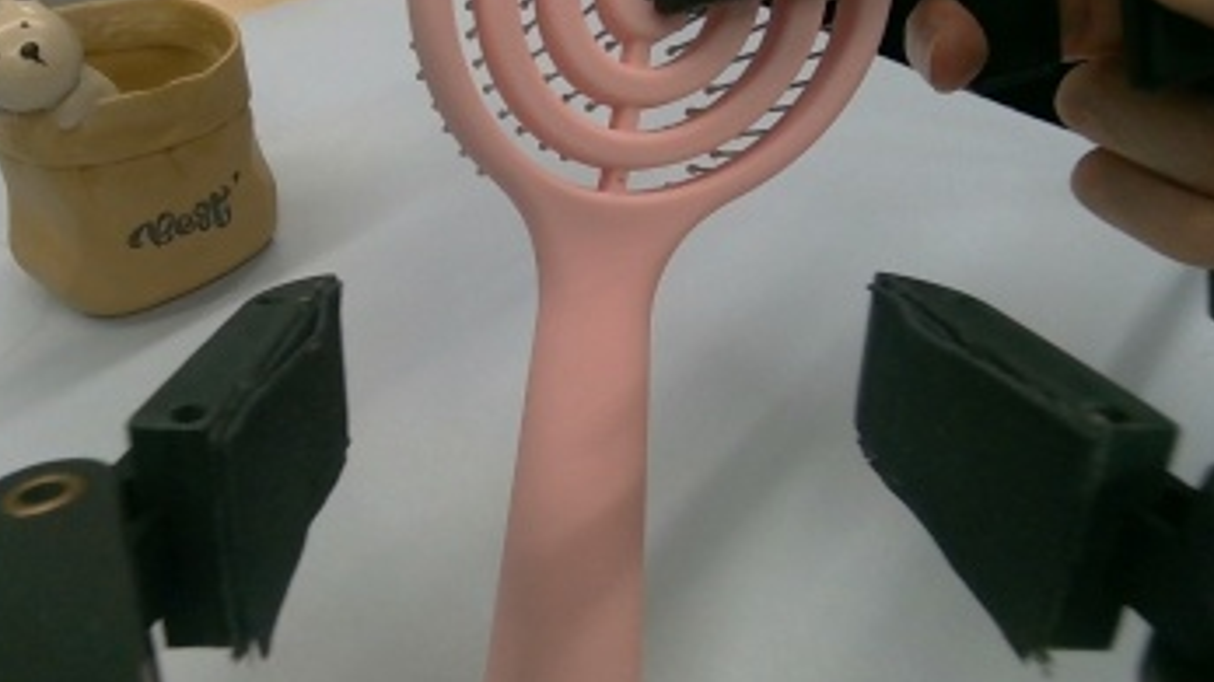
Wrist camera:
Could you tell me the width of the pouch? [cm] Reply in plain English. Edge to edge, the pouch spans 7.7 cm.
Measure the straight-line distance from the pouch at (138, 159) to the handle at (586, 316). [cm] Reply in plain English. The pouch and the handle sit about 15.9 cm from each other.
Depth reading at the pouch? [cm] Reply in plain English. The pouch appears at a camera distance of 21.8 cm.
